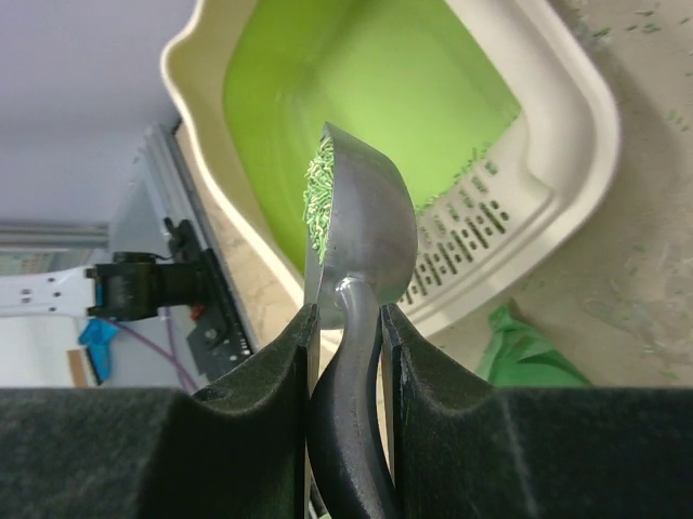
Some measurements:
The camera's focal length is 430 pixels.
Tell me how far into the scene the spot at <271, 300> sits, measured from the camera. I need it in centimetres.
54.3
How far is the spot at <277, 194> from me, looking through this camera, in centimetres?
44.6
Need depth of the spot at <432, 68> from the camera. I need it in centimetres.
37.6
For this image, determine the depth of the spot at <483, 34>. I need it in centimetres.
23.3
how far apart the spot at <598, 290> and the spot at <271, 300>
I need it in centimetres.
37.1
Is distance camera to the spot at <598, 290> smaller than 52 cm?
yes
